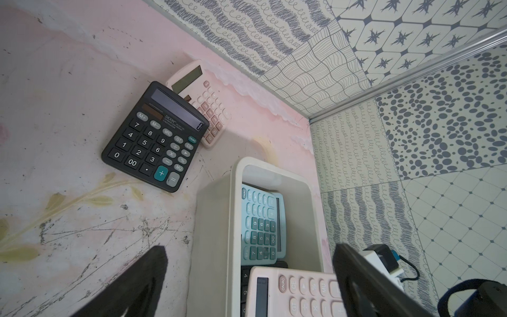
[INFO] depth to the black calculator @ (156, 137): 29.6 cm
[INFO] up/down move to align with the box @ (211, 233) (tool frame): Down: 12.7 cm
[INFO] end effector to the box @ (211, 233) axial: 12.2 cm
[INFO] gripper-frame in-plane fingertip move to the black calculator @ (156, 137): Left: 15.6 cm, down: 2.2 cm
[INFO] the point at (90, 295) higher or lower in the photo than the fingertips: Lower
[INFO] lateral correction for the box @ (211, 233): Left
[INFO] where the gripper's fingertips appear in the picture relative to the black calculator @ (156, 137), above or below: Below
